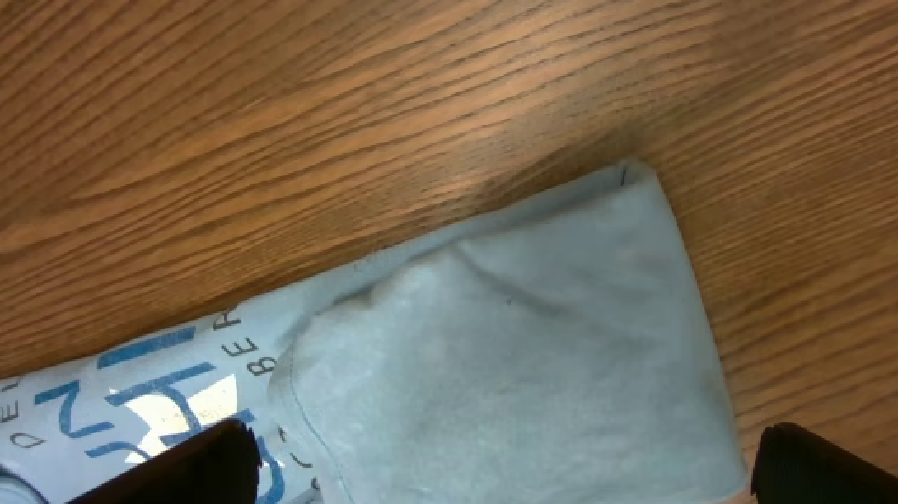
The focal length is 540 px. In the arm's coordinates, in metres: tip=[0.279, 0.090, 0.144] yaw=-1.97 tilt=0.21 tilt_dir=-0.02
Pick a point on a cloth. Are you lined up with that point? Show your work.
Cloth: pixel (501, 402)
Going straight down, the gripper lands at: (531, 272)
Error right in the image ≈ -0.011 m
Error up in the image ≈ -0.056 m
Image right, in the arm's axes = (cos(yaw), sin(yaw)) = (cos(-1.97), sin(-1.97)) = (-0.389, -0.921)
Image up, in the arm's axes = (-sin(yaw), cos(yaw)) = (0.921, -0.389)
Move = error right · image right + error up · image up = -0.011 · (-0.389, -0.921) + (-0.056) · (0.921, -0.389) = (-0.047, 0.032) m
Target = tip + move = (0.279, 0.090) + (-0.047, 0.032) = (0.232, 0.122) m
Distance to move = √((-0.047)² + 0.032²) = 0.057 m
Lined up (within 0.02 m)? 0.057 ≥ 0.02, so no
